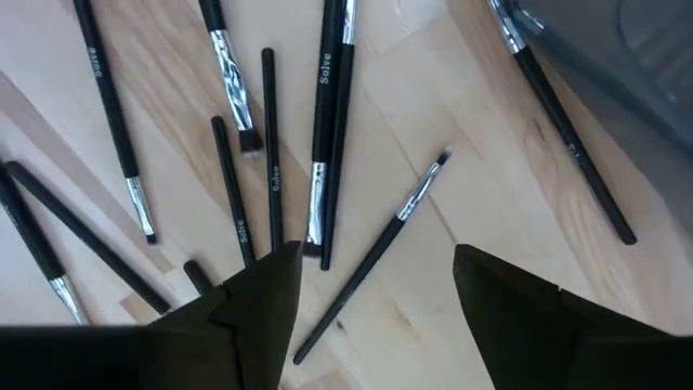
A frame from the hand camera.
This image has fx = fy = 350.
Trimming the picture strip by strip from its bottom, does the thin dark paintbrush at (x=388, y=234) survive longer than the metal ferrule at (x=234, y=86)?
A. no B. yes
A

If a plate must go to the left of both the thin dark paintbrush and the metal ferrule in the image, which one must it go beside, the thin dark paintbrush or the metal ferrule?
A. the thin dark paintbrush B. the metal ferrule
B

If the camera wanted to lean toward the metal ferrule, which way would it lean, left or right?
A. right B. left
B

